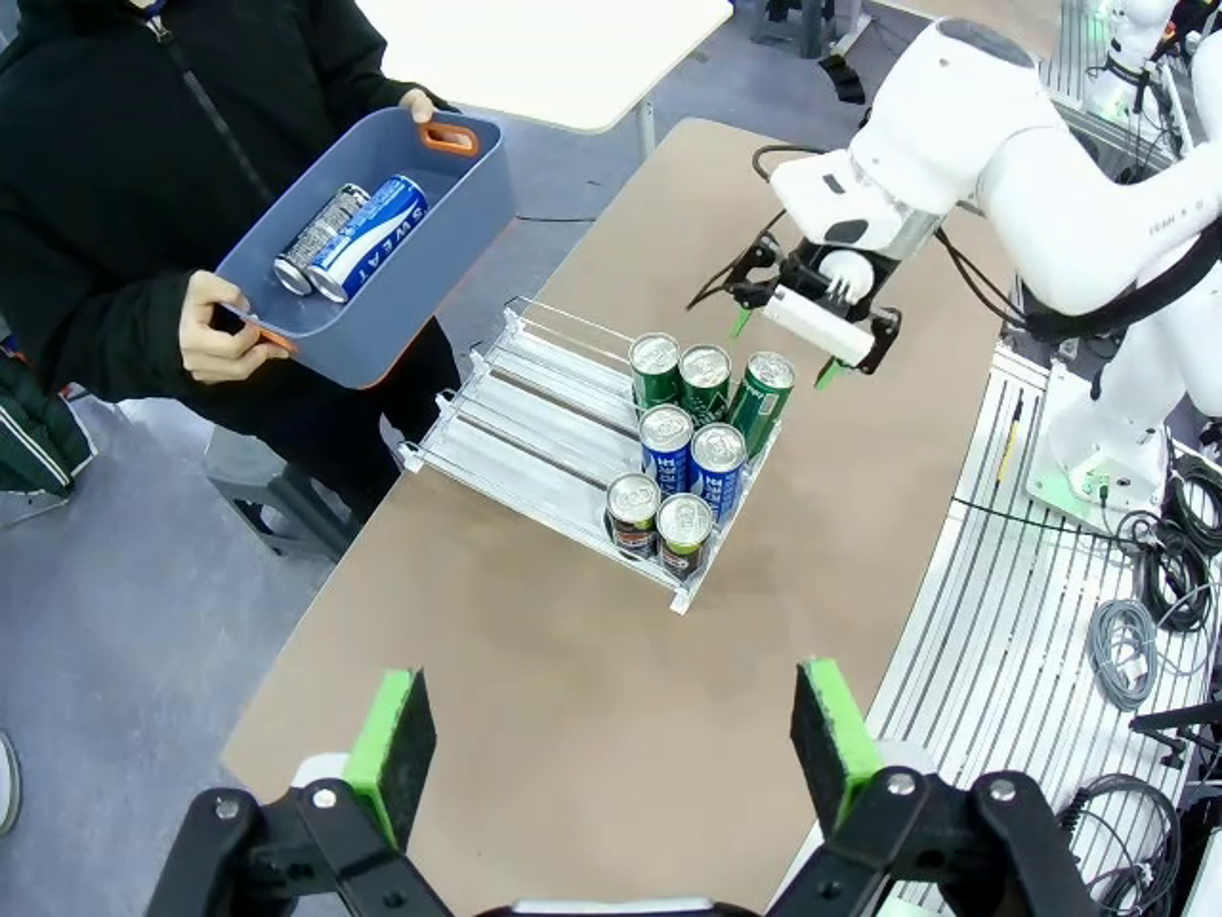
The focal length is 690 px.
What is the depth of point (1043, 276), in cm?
38.2
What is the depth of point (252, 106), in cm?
58.4
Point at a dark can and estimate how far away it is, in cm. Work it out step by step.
Pixel: (766, 390)
Edges: (735, 395), (780, 412)
Size in the image = √((780 − 735)² + (412 − 395)²) = 48 px
Physical size ≈ 4.8 cm
Distance = focal length × physical size / size in the image = 690 × 4.8 / 48 = 69.0 cm
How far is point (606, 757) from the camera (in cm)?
64.7
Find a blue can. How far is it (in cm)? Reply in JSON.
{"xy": [340, 268], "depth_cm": 58.8}
